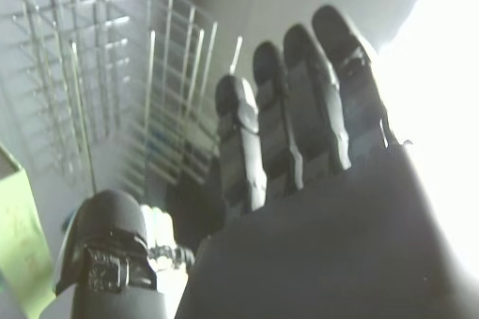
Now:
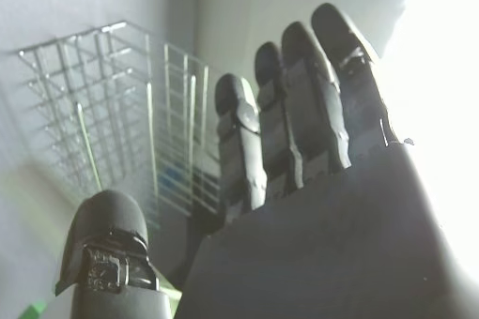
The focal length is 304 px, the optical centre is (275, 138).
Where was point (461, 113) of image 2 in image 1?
[462, 104]
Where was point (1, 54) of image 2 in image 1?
out of view
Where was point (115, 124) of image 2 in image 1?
[103, 76]
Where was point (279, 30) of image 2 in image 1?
out of view
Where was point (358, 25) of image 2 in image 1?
[375, 0]
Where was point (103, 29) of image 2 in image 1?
out of view
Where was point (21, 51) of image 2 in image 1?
out of view
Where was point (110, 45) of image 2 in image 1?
out of view
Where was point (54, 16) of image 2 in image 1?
out of view
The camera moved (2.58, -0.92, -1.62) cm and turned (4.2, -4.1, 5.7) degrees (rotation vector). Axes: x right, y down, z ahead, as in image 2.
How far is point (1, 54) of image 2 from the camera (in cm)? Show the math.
Match in image 1: out of view, so can't triangulate
Depth ~ 25.3 cm
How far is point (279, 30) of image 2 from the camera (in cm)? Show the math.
Match in image 1: out of view, so can't triangulate
Depth ~ 41.9 cm
